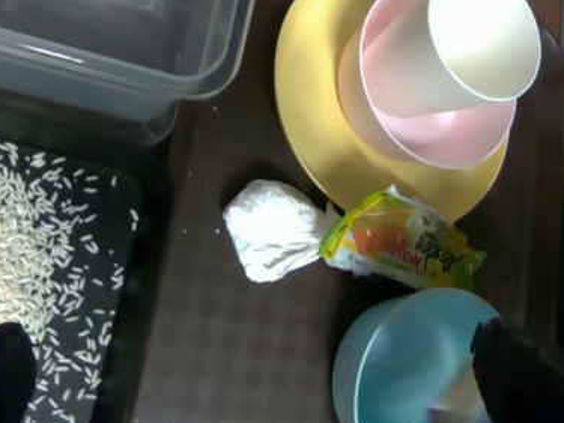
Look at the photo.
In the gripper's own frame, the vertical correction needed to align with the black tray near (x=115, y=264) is 87 millimetres down.
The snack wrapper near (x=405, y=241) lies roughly 213 millimetres from the fingertips.
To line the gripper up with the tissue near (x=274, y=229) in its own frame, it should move 14 millimetres to the right and 74 millimetres down.
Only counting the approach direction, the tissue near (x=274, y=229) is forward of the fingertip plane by 158 millimetres.
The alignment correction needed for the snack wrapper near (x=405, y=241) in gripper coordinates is 91 millimetres to the right and 90 millimetres down.
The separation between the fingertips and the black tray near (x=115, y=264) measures 183 millimetres.
